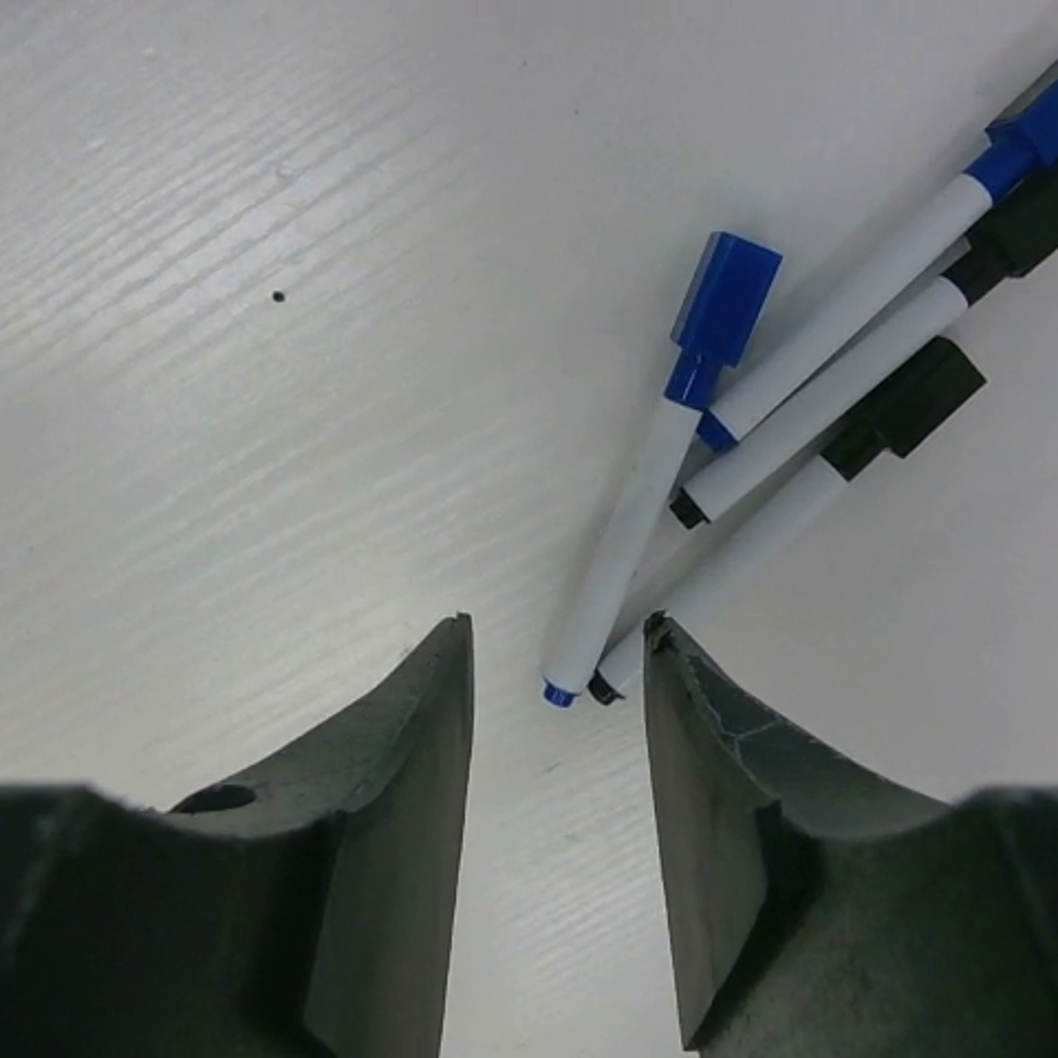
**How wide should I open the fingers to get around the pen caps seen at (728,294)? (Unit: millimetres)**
14

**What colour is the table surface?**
White

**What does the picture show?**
Four white markers, two with blue caps and two with black caps, lie on a white wood-grain surface in front of an open dark gripper.

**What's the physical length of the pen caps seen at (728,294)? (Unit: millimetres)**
23

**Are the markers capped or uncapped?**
Capped

